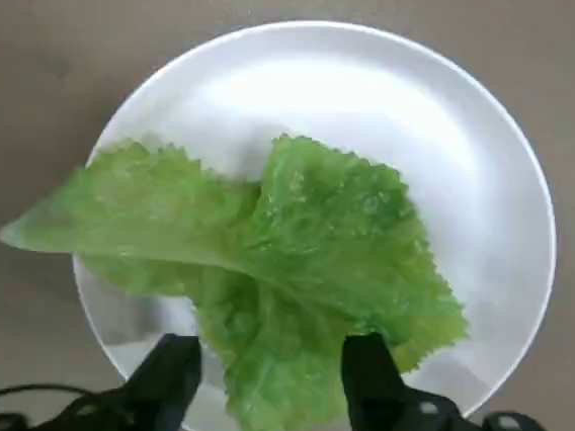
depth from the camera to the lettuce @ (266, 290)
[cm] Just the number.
14.7
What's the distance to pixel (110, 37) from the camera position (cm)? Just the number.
15.1
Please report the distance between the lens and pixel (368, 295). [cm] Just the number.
14.3
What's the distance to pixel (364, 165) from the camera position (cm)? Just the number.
14.6
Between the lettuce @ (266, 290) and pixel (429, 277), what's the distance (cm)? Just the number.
6.2
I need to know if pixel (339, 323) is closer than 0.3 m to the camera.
yes
